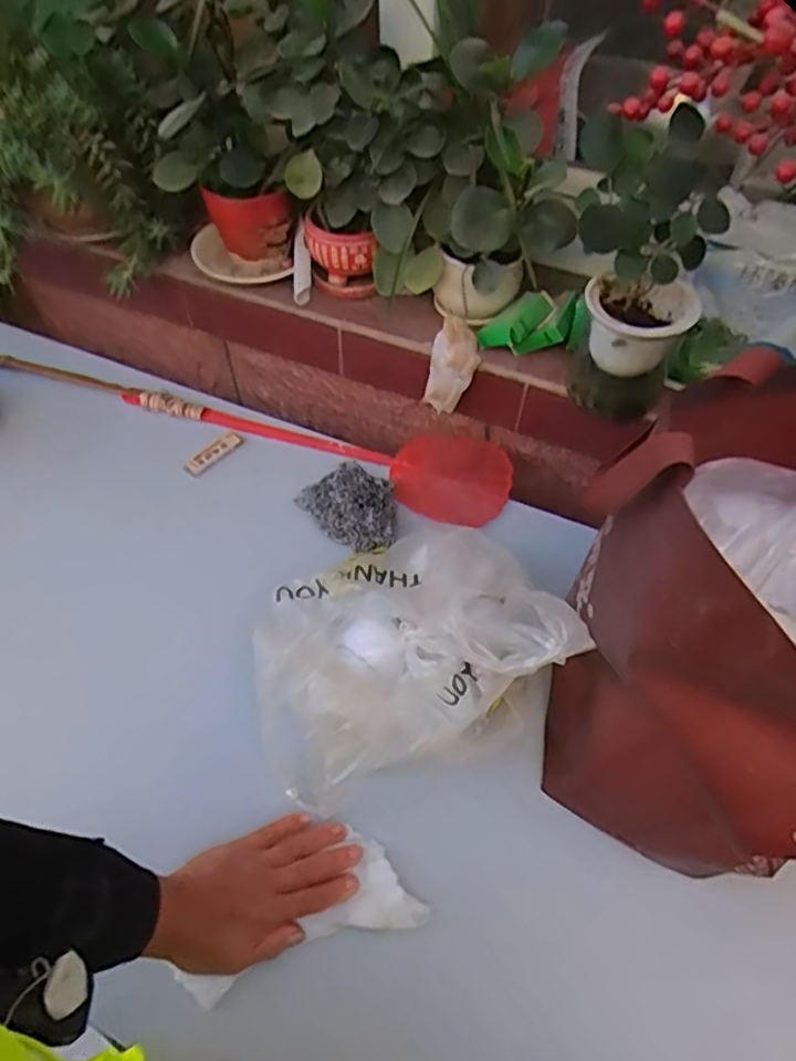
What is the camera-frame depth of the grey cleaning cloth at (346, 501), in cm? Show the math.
Edges: (324, 475), (392, 544)
Actual size across the line of sight ≈ 10.9 cm
Apparent size = √((392 − 324)² + (544 − 475)²) = 97 px
Focal length ≈ 640 px
Distance from the camera = focal length × actual size ÷ apparent size = 640 × 10.9 ÷ 97 = 71.9 cm
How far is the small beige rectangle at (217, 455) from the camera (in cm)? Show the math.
Edges: (187, 472), (239, 434)
Actual size across the line of sight ≈ 8.0 cm
Apparent size = √((239 − 187)² + (472 − 434)²) = 64 px
Distance from the camera = focal length × actual size ÷ apparent size = 640 × 8.0 ÷ 64 = 80.0 cm
